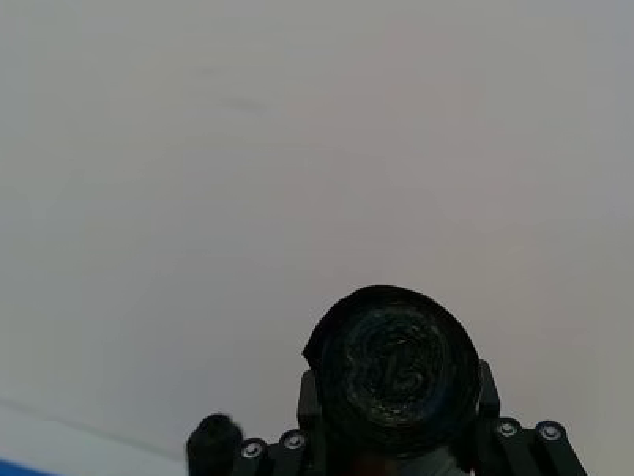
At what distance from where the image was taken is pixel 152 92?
0.509m

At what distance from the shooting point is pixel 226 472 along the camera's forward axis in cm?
40.3

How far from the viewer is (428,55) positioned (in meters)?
0.402

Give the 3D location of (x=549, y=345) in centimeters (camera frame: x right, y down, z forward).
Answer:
(16.4, 7.7, 43.0)

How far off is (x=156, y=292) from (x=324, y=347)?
44.9 cm

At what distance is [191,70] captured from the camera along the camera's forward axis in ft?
1.596

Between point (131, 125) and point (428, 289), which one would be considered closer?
point (428, 289)

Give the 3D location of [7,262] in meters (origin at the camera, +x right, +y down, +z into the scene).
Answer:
(-0.303, 0.023, 0.645)

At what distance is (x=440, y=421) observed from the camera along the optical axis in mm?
138

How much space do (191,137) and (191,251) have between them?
3.88 inches

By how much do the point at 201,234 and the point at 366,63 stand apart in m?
0.206

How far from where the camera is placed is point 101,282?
59.9cm

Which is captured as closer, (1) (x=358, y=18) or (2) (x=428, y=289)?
(1) (x=358, y=18)

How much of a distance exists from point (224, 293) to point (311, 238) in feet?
0.335

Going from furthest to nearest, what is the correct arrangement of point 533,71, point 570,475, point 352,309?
1. point 533,71
2. point 352,309
3. point 570,475

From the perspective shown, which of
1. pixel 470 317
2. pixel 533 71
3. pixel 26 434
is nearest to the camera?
pixel 533 71

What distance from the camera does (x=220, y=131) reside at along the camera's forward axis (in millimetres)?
493

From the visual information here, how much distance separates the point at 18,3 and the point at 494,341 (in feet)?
1.563

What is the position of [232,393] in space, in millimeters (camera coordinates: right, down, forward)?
(-73, 137, 574)

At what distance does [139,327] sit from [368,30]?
348 millimetres

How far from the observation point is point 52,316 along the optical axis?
2.100 ft

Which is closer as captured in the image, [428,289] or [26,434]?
[428,289]

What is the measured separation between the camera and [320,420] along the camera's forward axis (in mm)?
146
